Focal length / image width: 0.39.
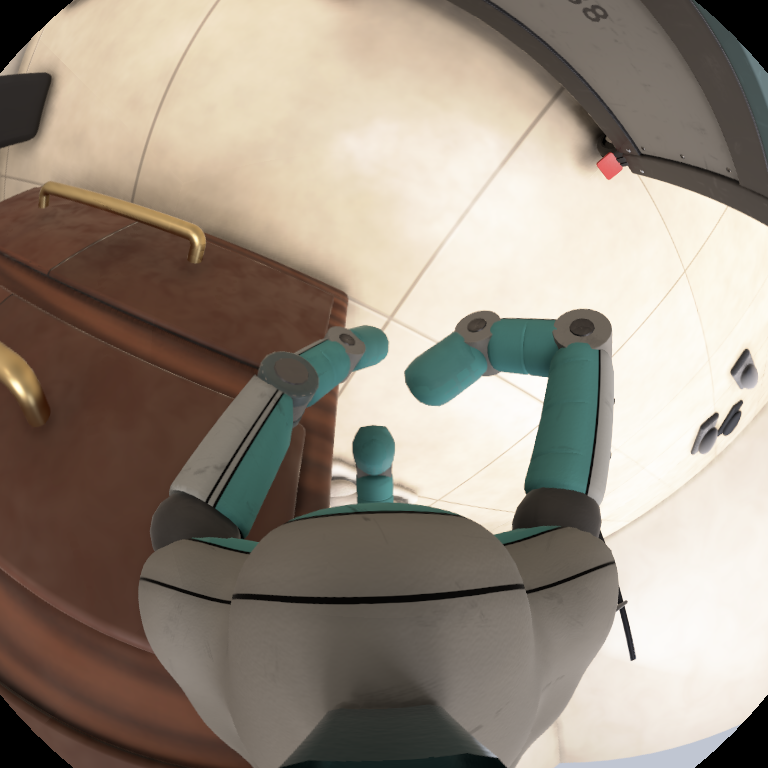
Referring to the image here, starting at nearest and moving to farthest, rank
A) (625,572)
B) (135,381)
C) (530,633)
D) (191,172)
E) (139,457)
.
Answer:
(530,633) < (139,457) < (135,381) < (191,172) < (625,572)

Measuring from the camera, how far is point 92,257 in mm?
168

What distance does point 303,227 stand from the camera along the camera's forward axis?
0.340 meters

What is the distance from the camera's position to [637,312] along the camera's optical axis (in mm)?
432

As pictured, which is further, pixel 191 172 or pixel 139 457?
pixel 191 172

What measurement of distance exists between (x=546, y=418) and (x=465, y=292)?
37.8cm

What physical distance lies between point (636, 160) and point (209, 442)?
466mm

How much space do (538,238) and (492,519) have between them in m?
1.017

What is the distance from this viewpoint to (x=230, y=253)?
0.297 m

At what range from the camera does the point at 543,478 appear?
6.1 cm

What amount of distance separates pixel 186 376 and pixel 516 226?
1.379 ft

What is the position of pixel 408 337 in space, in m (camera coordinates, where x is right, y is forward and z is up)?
(0.039, 0.464, 0.073)

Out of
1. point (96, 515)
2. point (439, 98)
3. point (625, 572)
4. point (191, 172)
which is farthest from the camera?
point (625, 572)

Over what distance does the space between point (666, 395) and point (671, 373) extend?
10.5 cm

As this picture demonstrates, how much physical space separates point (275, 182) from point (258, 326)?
0.210 m

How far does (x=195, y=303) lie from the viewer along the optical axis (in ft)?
0.702

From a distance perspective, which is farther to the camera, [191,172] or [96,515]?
[191,172]

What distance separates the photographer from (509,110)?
0.768ft

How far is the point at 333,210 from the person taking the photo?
0.328m

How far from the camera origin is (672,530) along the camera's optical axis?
1307 mm

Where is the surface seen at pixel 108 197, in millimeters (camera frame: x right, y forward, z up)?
(-274, 161, 185)

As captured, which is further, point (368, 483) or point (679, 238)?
point (679, 238)

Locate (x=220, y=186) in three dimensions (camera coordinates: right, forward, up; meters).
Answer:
(-0.212, 0.285, 0.256)
